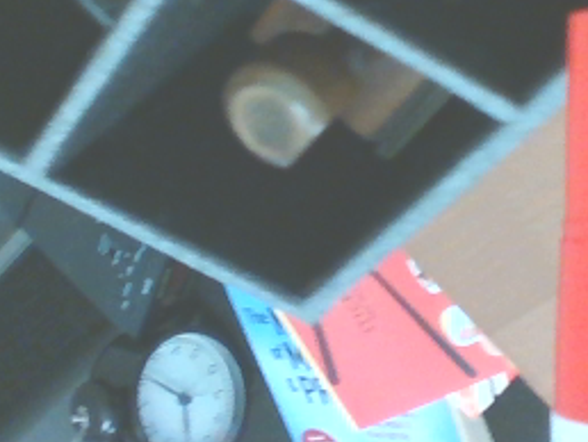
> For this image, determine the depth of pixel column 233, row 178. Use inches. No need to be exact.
It's 14 inches away.
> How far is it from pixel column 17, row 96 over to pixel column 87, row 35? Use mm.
~32 millimetres
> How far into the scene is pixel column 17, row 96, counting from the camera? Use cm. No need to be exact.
About 33 centimetres.
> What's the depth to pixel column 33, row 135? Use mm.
I'd estimate 326 millimetres.
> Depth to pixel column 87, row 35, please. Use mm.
About 353 millimetres from the camera.
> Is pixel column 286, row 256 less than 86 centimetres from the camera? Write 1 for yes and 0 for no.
1
